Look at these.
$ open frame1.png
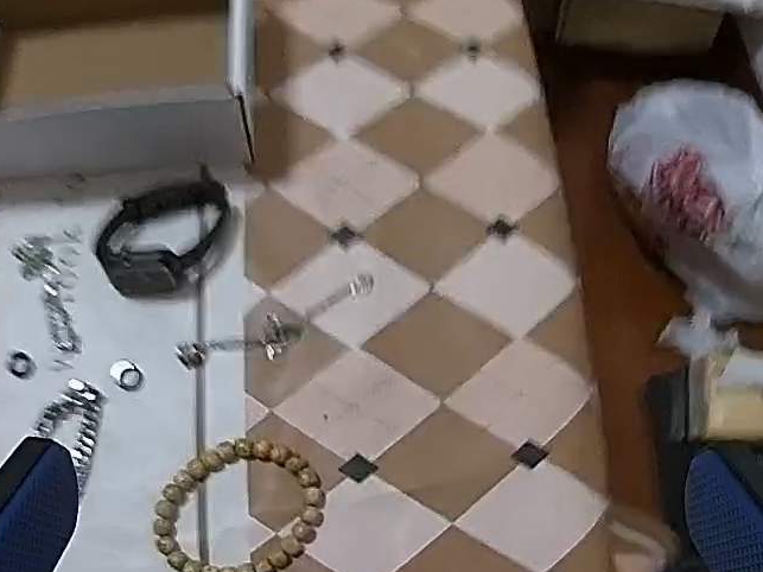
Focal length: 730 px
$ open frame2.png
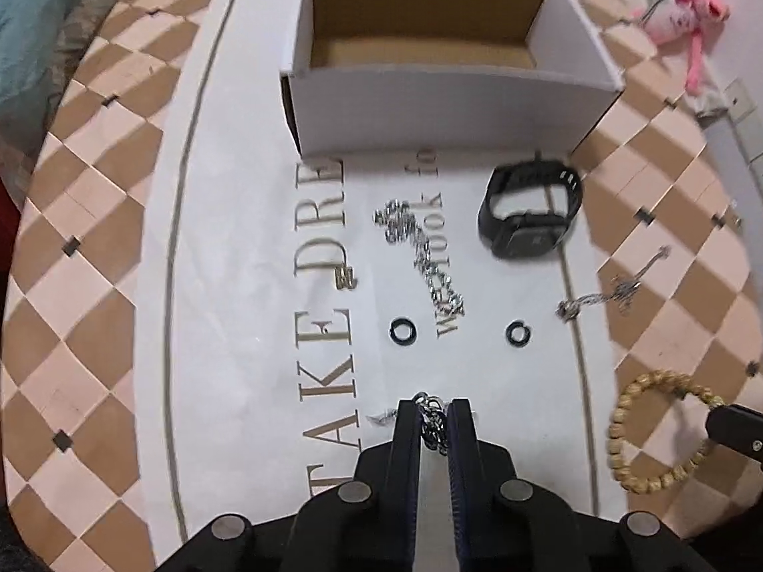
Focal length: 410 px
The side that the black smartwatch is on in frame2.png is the right.
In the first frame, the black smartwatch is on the left.
